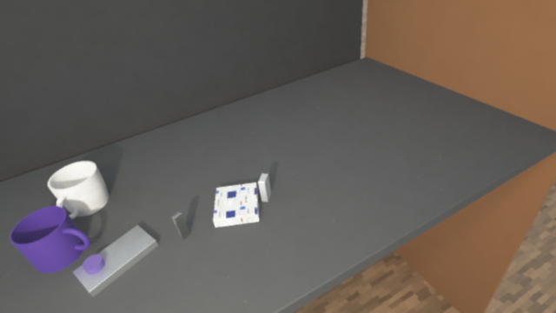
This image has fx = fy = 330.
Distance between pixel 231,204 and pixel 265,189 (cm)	7 centimetres
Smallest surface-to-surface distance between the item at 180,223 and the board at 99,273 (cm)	4 centimetres
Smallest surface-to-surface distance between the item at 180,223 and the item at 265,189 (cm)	16 centimetres
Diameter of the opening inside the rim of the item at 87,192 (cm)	9 centimetres
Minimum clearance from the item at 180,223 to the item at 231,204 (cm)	5 centimetres
